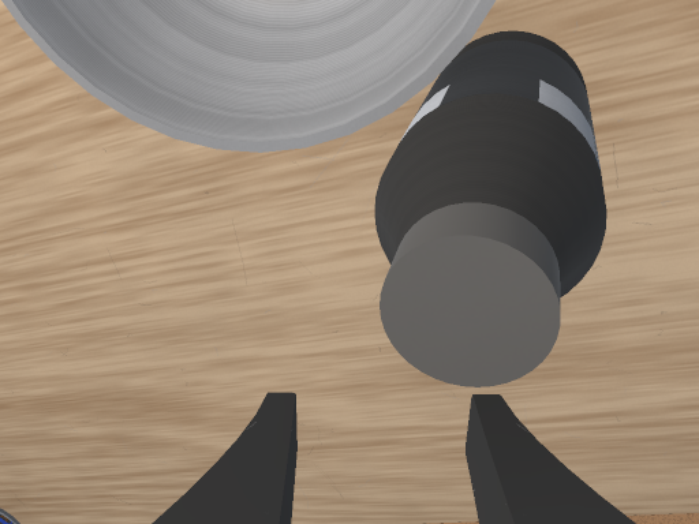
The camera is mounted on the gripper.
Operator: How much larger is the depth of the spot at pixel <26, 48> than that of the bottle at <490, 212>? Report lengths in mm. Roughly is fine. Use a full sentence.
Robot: From the camera, the spot at pixel <26, 48> is more distant than the bottle at <490, 212> by 137 millimetres.
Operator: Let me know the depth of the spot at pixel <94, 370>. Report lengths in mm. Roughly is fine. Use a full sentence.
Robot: The spot at pixel <94, 370> appears at a camera distance of 325 millimetres.
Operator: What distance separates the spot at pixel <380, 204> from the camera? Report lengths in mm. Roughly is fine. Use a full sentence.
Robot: From the viewpoint of this photo, the spot at pixel <380, 204> is 145 millimetres away.
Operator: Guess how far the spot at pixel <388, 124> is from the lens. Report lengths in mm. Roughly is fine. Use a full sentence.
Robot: The spot at pixel <388, 124> has a depth from the camera of 229 millimetres.
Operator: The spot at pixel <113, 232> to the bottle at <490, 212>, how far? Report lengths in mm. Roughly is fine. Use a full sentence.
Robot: Measured in 3D, the distance from the spot at pixel <113, 232> to the bottle at <490, 212> is 207 millimetres.
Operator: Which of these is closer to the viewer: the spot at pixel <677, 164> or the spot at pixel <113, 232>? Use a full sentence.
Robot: Comparing the spot at pixel <677, 164> with the spot at pixel <113, 232>, the nearer to the camera is the spot at pixel <677, 164>.
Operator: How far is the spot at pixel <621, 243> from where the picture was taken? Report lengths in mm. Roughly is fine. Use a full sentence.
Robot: In camera coordinates, the spot at pixel <621, 243> has a depth of 228 millimetres.
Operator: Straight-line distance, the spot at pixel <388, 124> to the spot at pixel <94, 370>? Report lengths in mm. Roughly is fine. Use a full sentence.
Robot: A string stretched from the spot at pixel <388, 124> to the spot at pixel <94, 370> would measure 193 millimetres.
